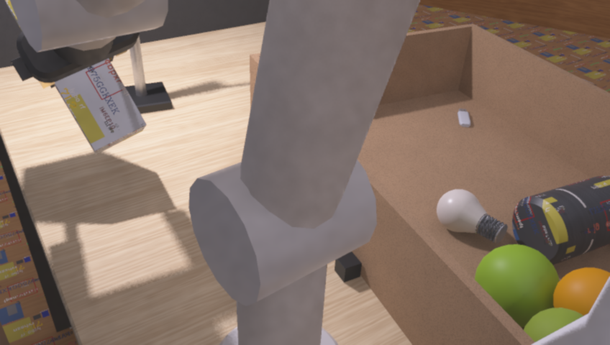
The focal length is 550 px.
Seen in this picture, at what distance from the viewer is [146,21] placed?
422 millimetres

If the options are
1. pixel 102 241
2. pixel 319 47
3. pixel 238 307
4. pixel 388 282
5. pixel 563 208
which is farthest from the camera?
pixel 102 241

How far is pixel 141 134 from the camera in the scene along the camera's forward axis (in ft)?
2.692

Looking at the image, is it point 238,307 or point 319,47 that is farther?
point 238,307

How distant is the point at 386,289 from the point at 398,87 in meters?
0.459

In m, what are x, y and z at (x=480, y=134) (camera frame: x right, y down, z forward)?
(0.274, -0.060, 0.855)

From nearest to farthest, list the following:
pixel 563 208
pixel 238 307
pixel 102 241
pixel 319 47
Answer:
pixel 319 47
pixel 238 307
pixel 563 208
pixel 102 241

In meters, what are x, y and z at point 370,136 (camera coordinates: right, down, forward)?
(0.099, -0.055, 0.836)

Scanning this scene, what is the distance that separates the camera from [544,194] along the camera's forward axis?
602 mm

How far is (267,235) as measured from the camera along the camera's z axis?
12.38 inches

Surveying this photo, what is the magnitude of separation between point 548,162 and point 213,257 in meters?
0.601

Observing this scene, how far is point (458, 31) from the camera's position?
2.986ft

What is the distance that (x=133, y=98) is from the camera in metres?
0.882

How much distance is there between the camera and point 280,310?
0.374m

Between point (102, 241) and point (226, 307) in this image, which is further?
point (102, 241)

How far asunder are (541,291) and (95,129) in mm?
503

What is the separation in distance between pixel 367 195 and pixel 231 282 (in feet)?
0.342

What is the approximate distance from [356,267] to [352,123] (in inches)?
13.27

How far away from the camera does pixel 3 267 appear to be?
5.032 feet

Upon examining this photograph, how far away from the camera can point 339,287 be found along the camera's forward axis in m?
0.580

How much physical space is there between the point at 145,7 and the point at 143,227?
311 mm

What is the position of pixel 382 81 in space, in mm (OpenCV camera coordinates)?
(37, -43, 260)
